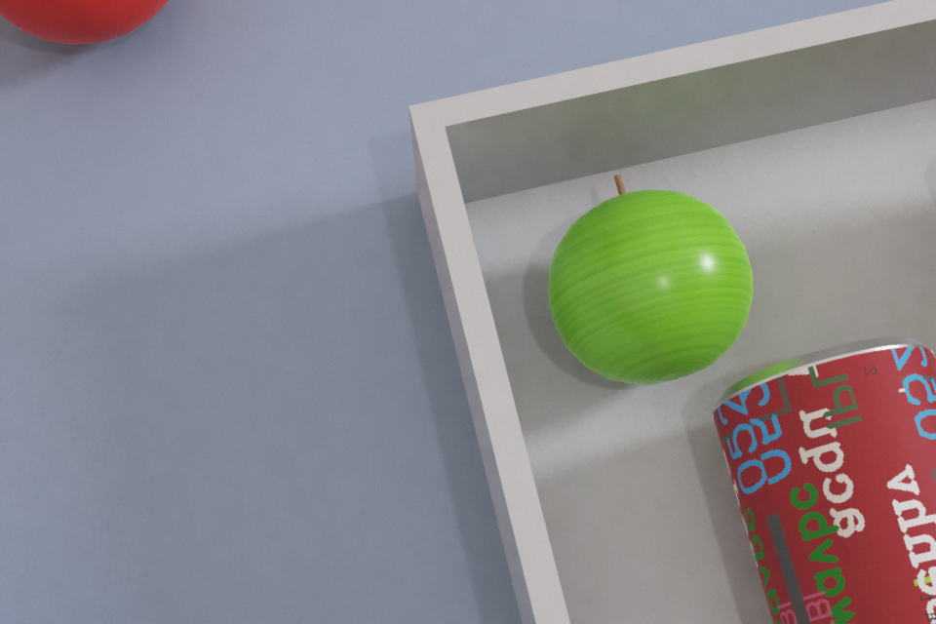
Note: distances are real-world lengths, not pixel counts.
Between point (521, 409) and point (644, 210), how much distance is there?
3.56 inches

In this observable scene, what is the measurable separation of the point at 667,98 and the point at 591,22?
85mm

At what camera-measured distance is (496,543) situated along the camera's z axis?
523mm

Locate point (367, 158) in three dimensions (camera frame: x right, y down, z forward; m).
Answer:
(-0.038, -0.058, 0.566)

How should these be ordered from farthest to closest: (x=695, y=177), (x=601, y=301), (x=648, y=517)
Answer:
(x=695, y=177)
(x=648, y=517)
(x=601, y=301)

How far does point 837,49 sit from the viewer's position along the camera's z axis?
50.3 centimetres

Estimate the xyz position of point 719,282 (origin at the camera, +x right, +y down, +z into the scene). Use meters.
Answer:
(0.080, -0.010, 0.482)

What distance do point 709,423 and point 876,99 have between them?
0.448 ft

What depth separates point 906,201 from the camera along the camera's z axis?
0.557 m

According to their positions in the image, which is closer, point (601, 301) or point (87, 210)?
point (601, 301)

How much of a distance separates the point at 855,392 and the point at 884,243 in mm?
111

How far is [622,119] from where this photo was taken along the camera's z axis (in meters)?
0.517

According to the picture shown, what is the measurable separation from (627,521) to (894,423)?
0.348 feet

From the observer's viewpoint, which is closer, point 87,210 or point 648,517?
point 648,517

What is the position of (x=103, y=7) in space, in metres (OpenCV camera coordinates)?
(-0.129, -0.108, 0.532)

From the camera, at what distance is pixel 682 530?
521 mm

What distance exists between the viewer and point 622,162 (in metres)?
0.555

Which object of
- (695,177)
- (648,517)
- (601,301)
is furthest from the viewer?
(695,177)

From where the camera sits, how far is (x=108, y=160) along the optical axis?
566 mm

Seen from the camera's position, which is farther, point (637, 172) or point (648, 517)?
point (637, 172)

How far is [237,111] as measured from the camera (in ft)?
1.877

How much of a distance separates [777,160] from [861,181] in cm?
3.2

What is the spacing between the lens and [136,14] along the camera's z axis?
54.5cm
